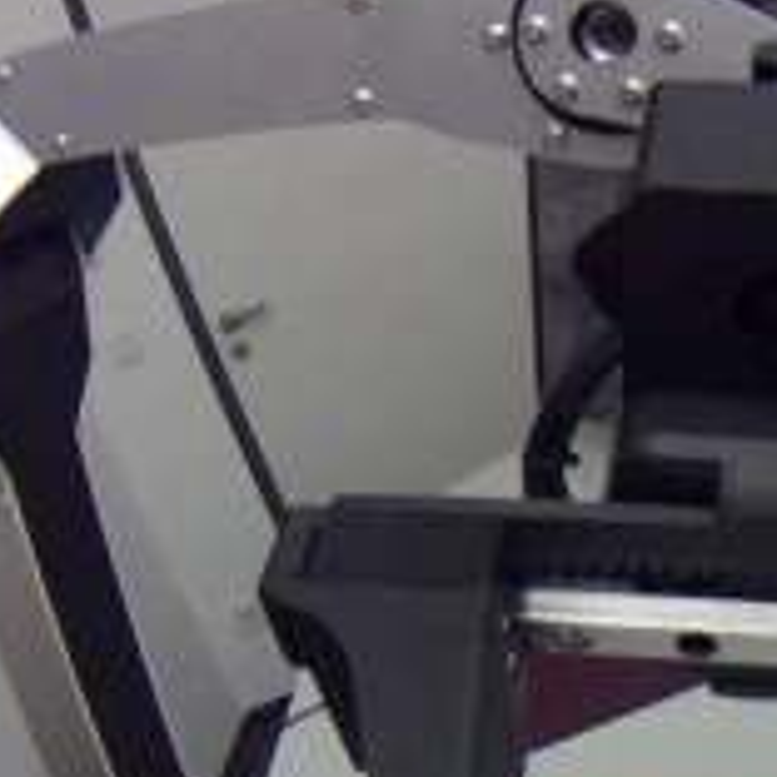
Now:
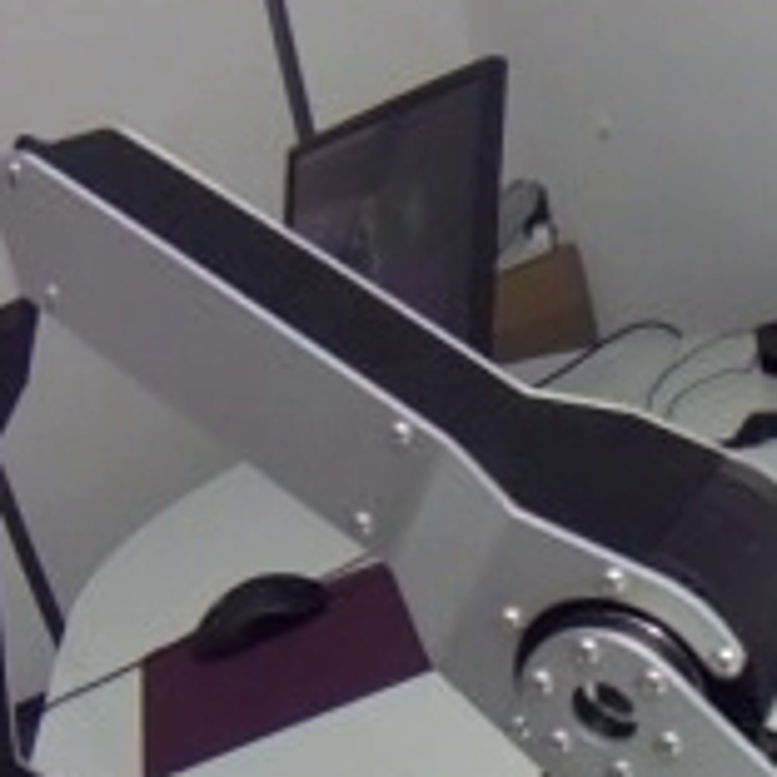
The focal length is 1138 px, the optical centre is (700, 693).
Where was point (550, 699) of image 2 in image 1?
moved
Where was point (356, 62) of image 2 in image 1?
hidden
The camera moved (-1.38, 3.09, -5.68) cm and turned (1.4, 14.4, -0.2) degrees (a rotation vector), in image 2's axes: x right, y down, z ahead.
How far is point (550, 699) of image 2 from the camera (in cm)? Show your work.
Same point in image 1: it moved, so can't triangulate
Estimated depth ≈ 22.7 cm
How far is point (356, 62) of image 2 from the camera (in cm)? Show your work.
Same point in image 1: hidden, so can't triangulate
Estimated depth ≈ 231.8 cm
